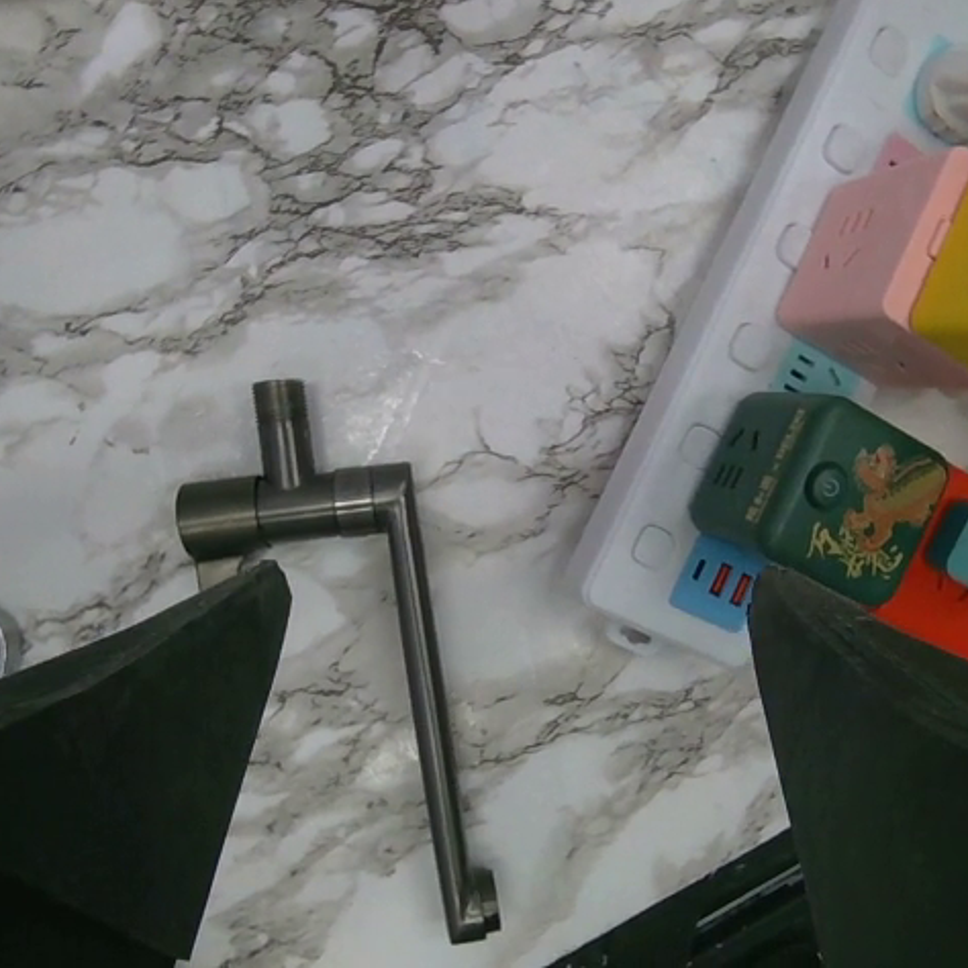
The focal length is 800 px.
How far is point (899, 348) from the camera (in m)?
0.268
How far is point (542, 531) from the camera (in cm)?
33.5
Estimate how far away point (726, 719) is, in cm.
34.7
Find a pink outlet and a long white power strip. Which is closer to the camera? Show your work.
Pink outlet: pixel (883, 223), depth ≈ 26.2 cm
Long white power strip: pixel (850, 101), depth ≈ 30.1 cm
Compare the depths: 26.2 < 30.1
Answer: pink outlet
